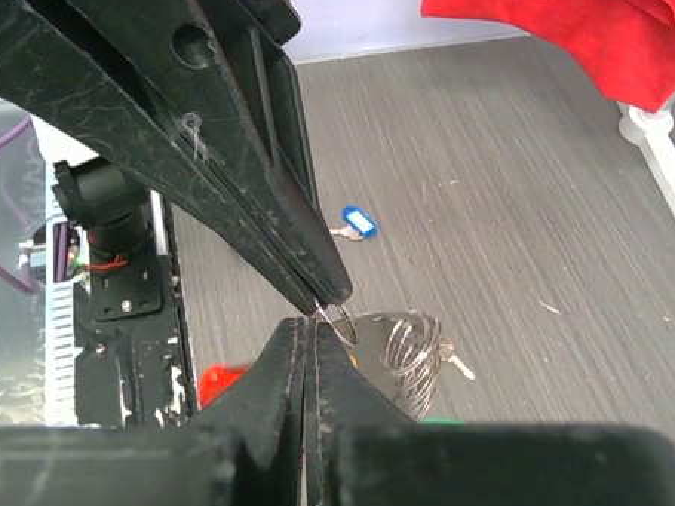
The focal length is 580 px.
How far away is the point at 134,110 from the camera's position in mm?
126

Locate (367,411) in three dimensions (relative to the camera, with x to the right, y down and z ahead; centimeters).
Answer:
(0.4, 2.3, 8.6)

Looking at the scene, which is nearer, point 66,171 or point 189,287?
point 66,171

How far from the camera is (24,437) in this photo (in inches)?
1.33

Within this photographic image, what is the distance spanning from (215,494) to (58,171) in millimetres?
509

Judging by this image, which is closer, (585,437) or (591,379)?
(585,437)

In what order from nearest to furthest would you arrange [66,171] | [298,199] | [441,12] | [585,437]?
[585,437]
[298,199]
[66,171]
[441,12]

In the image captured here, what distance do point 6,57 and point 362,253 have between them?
0.542m

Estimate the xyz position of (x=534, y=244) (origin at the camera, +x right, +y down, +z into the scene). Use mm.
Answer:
(222, -10, 665)

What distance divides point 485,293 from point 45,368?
17.74 inches

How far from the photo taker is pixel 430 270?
63.5 centimetres

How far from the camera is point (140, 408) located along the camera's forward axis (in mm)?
531

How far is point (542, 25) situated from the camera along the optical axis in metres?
0.638

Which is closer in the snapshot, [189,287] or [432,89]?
[189,287]

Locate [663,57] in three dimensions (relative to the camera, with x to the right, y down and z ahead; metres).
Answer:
(0.311, -0.187, 0.566)

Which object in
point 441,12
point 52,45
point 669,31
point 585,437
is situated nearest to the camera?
point 585,437

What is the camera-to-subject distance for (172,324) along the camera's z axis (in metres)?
0.580

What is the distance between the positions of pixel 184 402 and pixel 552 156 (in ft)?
1.731

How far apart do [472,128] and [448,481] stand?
0.764 meters

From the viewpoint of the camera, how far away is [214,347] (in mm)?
570

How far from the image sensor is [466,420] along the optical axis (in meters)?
0.547

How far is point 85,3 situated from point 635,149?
782 millimetres

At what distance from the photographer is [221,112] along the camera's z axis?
13.1 cm
